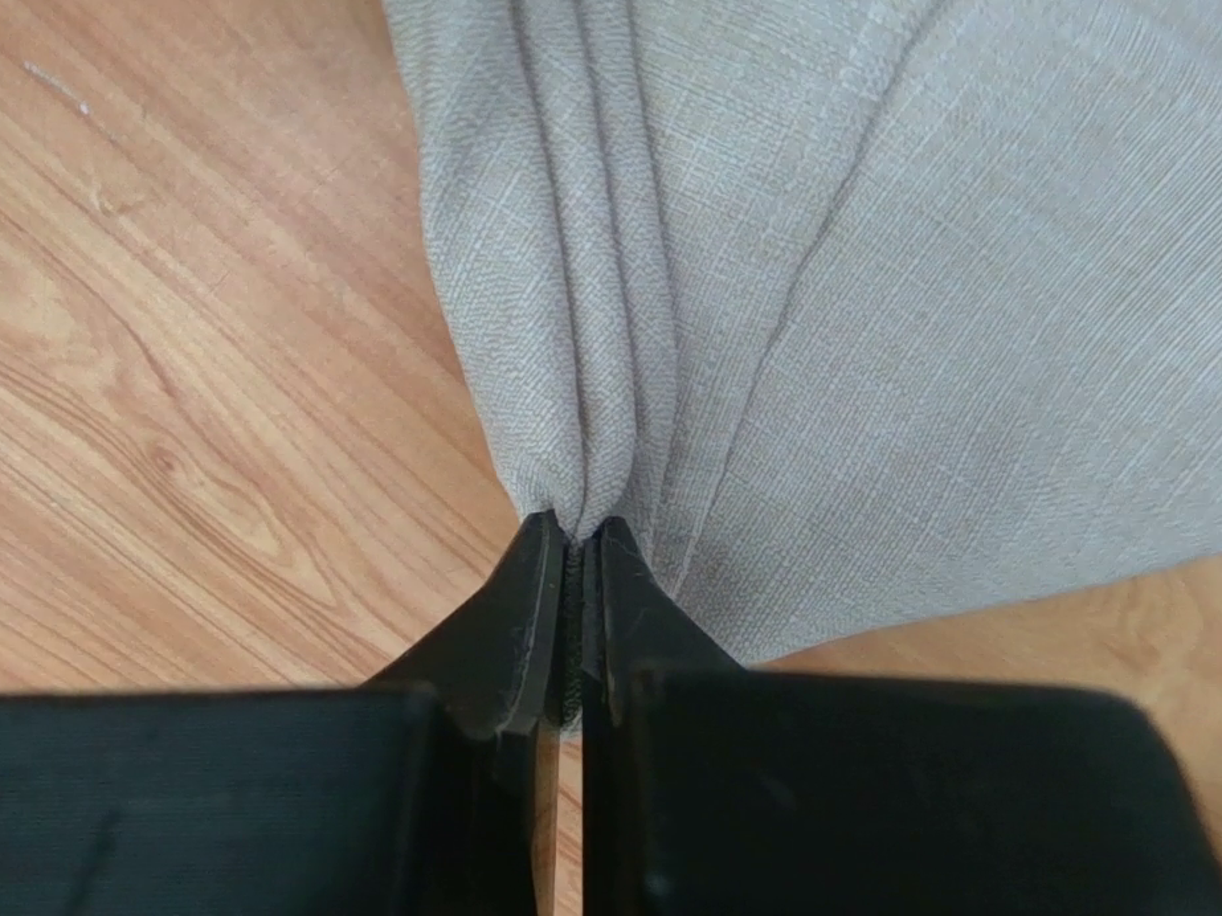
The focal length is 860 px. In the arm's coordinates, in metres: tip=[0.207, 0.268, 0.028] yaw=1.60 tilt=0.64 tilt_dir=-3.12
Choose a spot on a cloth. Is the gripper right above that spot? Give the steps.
Cloth: at (931, 265)
Spot straight below the gripper: (567, 511)
Offset right in the image ≈ 0.063 m
Offset up in the image ≈ 0.045 m
Image right, in the arm's axes = (cos(yaw), sin(yaw)) = (cos(1.60), sin(1.60)) = (-0.029, 1.000)
Image up, in the arm's axes = (-sin(yaw), cos(yaw)) = (-1.000, -0.029)
Move = offset right × image right + offset up × image up = 0.063 × (-0.029, 1.000) + 0.045 × (-1.000, -0.029) = (-0.047, 0.062) m
Target = tip + move = (0.207, 0.268) + (-0.047, 0.062) = (0.160, 0.330) m
Distance to move = √((-0.047)² + 0.062²) = 0.078 m
Lined up (within 0.02 m)? 0.078 ≥ 0.02, so no
